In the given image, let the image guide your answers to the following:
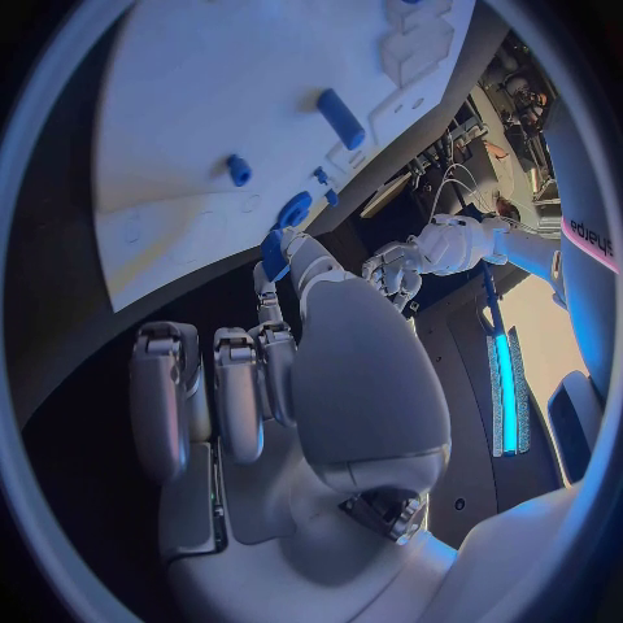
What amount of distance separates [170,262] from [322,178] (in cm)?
19.2

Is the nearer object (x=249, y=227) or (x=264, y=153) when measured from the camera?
(x=264, y=153)

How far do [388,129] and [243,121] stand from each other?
0.763 ft

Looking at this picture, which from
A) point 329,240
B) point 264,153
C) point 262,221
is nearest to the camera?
point 264,153

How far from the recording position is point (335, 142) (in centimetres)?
16.4

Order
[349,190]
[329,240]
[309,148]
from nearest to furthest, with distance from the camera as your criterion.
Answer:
[309,148], [349,190], [329,240]

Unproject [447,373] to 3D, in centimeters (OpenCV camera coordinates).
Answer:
(146.5, 51.7, 144.2)

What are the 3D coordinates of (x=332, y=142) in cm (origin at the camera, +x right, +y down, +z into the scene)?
(2.9, -15.2, 16.1)

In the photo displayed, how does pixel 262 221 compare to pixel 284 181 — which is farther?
pixel 262 221

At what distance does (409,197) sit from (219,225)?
2.690m

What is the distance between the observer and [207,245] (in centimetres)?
16.7

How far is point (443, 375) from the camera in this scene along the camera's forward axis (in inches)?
57.63

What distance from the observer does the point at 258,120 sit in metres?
0.075

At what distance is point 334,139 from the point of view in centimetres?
15.8

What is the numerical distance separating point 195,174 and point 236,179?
2.5cm

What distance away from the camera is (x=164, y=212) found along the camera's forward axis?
87mm

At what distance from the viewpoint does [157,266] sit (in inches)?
4.81

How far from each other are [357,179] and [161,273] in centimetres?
39.4

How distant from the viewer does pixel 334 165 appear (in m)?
0.215

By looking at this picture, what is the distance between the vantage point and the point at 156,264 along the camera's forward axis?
0.118 metres

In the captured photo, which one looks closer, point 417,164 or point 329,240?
point 417,164

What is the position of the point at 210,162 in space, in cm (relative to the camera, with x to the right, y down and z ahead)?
(-5.5, -6.8, 7.8)

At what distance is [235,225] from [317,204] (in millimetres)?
196
